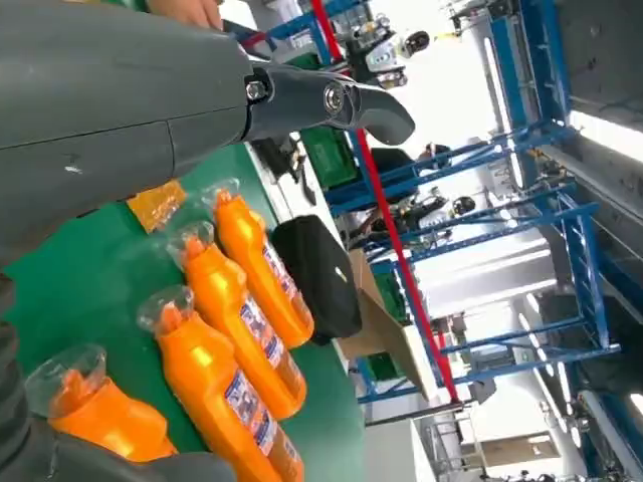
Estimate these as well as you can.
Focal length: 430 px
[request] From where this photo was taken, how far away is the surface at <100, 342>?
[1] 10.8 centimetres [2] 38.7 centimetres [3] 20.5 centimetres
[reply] 2
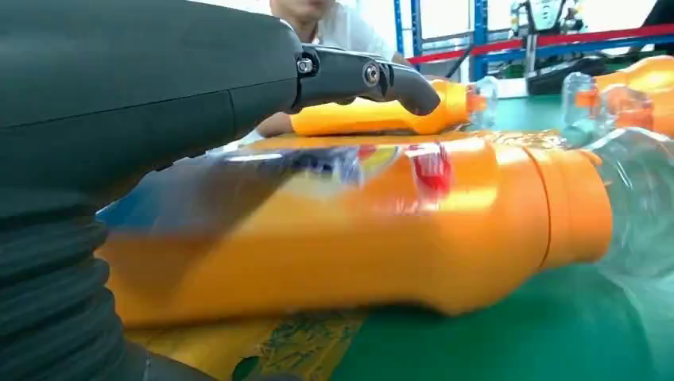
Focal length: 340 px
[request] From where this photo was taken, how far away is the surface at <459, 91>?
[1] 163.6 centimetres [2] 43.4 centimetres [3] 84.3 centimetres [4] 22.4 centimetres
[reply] 2
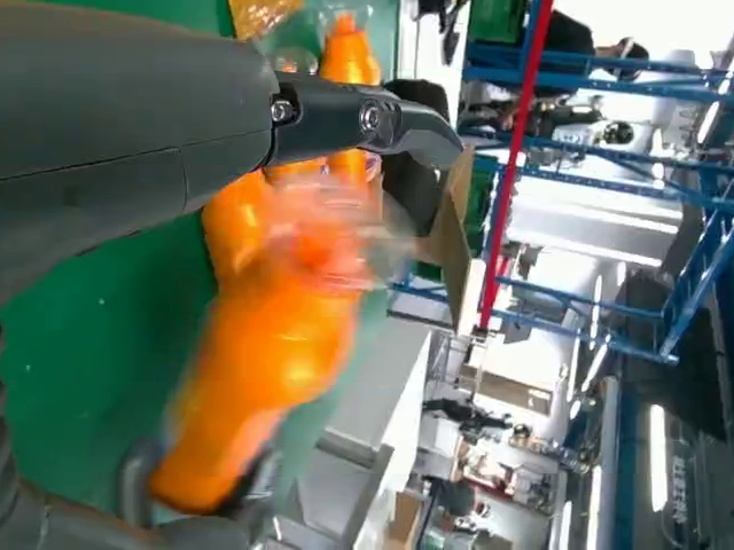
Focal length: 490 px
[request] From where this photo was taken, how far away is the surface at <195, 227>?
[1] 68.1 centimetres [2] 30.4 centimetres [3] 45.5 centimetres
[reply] 3
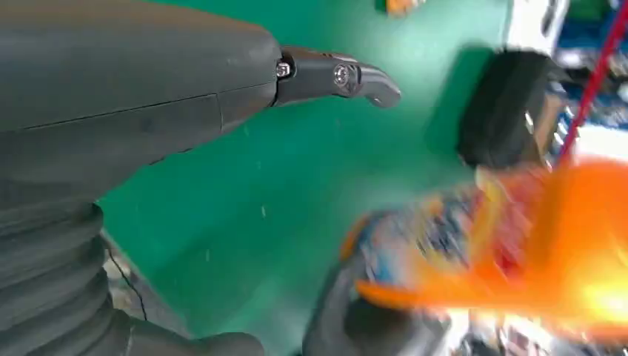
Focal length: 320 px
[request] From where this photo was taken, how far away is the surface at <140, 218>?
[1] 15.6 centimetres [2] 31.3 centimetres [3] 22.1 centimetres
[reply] 3
